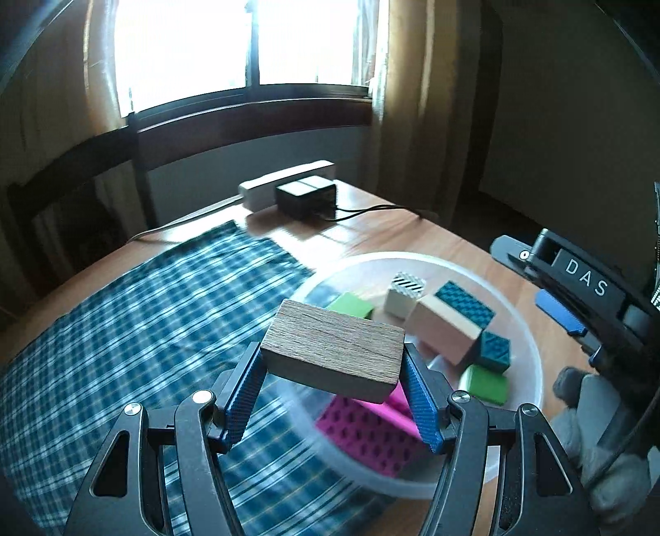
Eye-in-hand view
Would rotating the camera to the left push the plaid cloth located at (154, 337) further from the centre of view? Answer in JSON. -> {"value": "no"}
If the image is read out row by row starting from the top, is the plain wooden block located at (321, 349) reached after the black adapter? Answer in JSON. -> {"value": "yes"}
Which side of the frame, left or right, is free of the plaid cloth located at (154, 337)? Answer in JSON. -> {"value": "right"}
